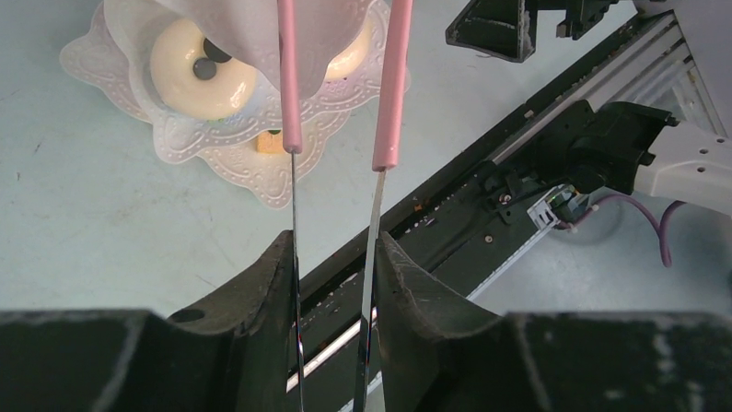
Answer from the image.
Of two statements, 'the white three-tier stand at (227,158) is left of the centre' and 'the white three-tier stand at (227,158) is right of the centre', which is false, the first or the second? the second
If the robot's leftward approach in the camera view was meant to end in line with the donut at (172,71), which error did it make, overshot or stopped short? stopped short
